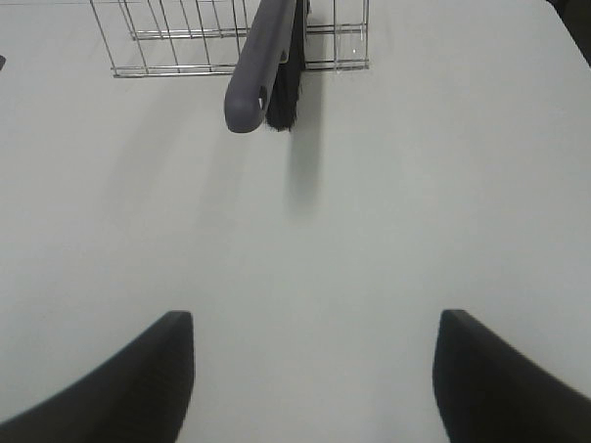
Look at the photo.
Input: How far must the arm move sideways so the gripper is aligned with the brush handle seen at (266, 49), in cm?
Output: left by 2.9 cm
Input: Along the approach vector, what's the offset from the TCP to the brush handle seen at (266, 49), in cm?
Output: 29.4 cm
